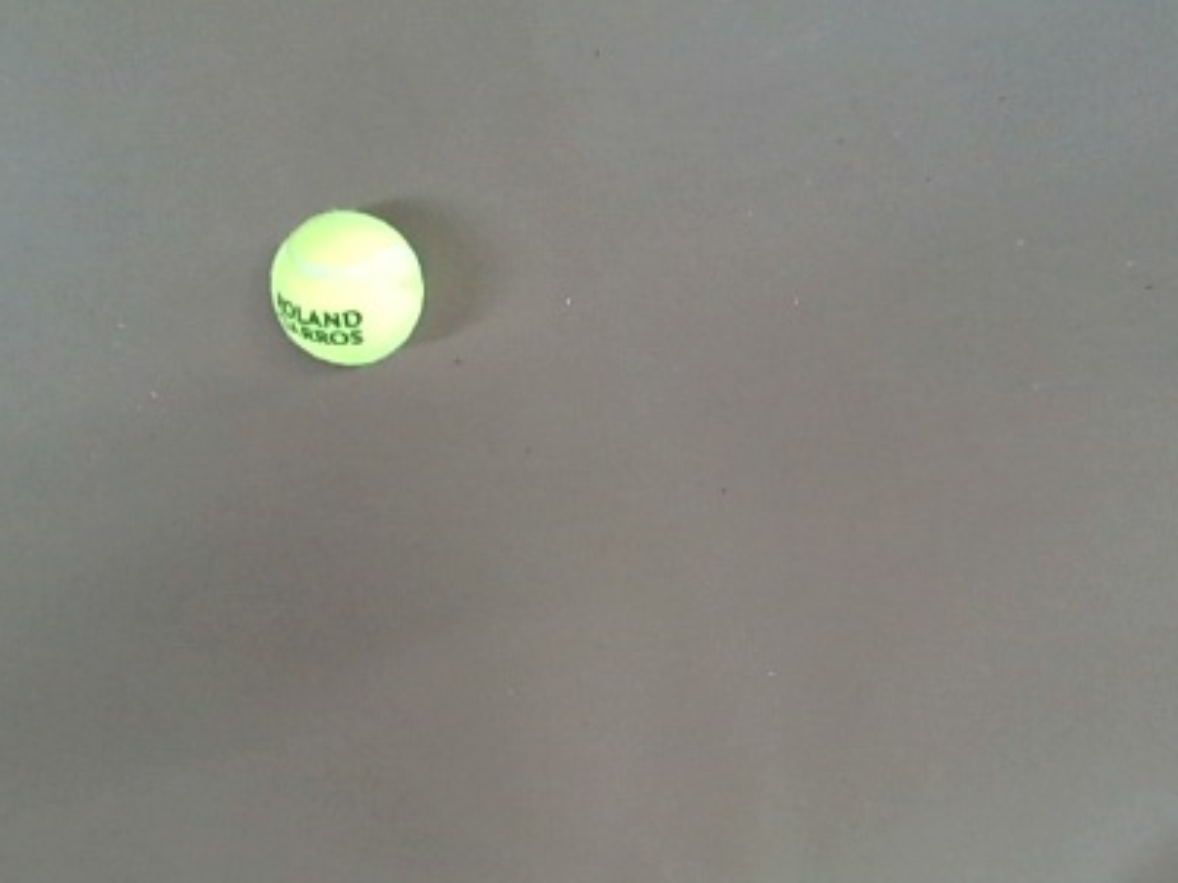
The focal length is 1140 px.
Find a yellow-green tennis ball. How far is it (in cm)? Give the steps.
Position in the image: (349, 279)
Opposite edges: (347, 211), (347, 364)
Size in the image = 364 - 211 = 153 px
True size ≈ 6.5 cm
Distance = focal length · true size / size in the image = 1140 · 6.5 / 153 = 48.4 cm
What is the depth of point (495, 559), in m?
0.605
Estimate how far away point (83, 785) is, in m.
0.660
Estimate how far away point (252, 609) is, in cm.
61.6
